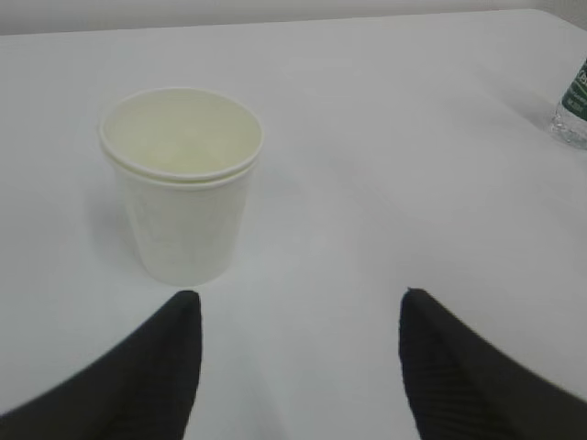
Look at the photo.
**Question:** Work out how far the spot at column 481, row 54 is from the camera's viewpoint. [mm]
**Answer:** approx. 541 mm

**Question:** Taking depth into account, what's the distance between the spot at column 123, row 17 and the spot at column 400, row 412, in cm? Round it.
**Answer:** approx. 46 cm

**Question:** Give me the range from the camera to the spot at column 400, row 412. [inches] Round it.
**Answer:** approx. 8 in

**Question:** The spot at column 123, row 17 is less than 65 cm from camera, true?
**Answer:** yes

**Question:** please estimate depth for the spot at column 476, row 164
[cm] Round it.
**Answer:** approx. 37 cm

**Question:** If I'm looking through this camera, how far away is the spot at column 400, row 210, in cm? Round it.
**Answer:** approx. 31 cm

